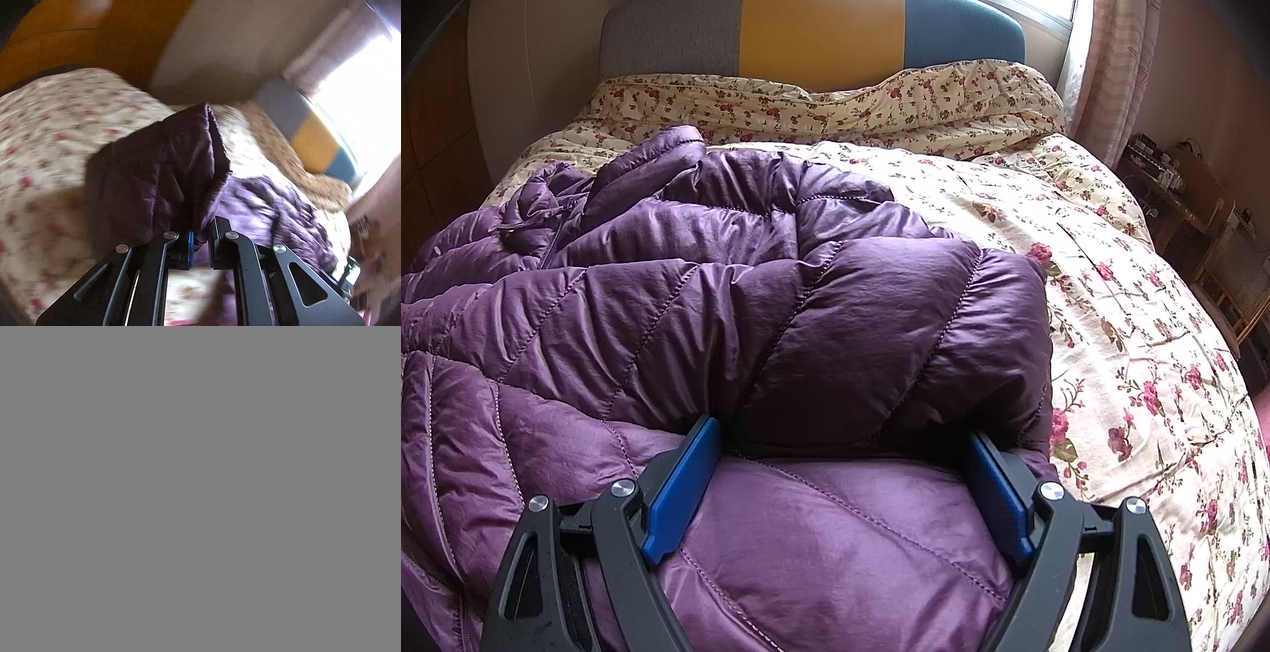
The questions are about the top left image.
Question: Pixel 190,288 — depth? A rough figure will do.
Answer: about 16cm

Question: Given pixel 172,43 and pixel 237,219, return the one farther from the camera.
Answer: pixel 172,43

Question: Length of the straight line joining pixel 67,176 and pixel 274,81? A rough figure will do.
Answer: about 109cm

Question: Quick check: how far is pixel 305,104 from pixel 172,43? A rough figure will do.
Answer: about 127cm

